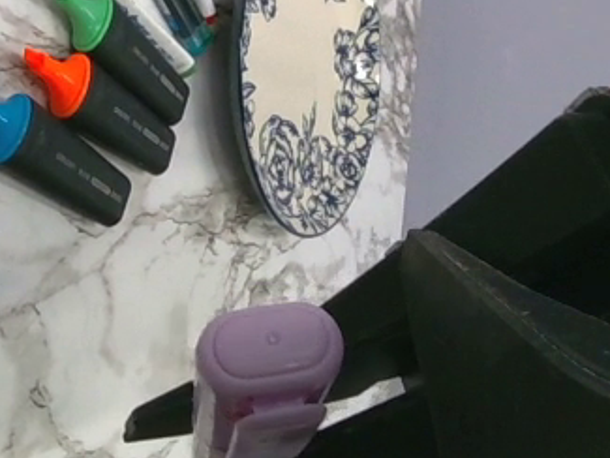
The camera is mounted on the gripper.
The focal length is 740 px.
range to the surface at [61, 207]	11 inches.
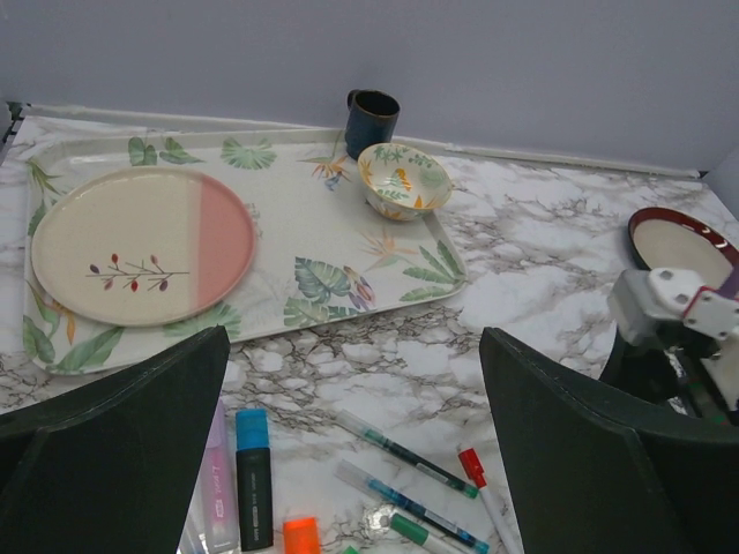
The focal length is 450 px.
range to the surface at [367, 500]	15 inches.
